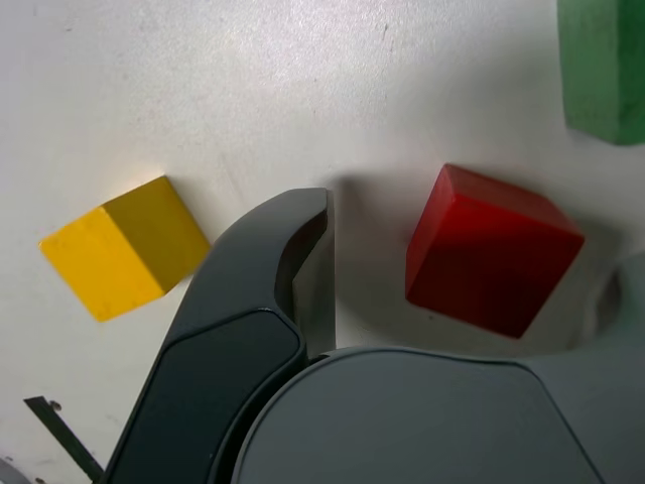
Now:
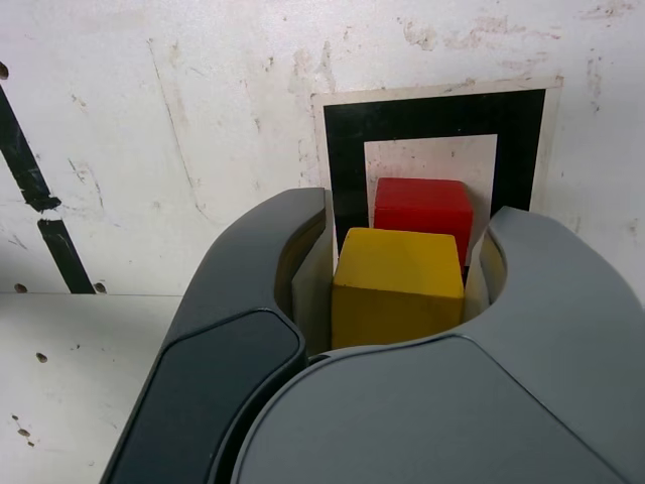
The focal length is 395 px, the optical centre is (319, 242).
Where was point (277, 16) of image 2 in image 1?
hidden
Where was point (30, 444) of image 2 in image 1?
out of view
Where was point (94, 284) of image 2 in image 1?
out of view
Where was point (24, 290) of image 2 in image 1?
out of view
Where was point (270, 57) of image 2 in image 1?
hidden
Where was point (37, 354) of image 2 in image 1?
out of view
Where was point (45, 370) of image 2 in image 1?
out of view
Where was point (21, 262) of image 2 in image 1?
out of view
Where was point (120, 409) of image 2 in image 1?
out of view
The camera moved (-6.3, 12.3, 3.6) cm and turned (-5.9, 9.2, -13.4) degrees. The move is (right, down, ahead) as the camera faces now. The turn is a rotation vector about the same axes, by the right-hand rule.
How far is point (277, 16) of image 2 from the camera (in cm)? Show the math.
Same point in image 1: hidden, so can't triangulate
Depth ≈ 16.9 cm
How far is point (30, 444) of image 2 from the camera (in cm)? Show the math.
Same point in image 1: out of view, so can't triangulate
Depth ≈ 37.4 cm
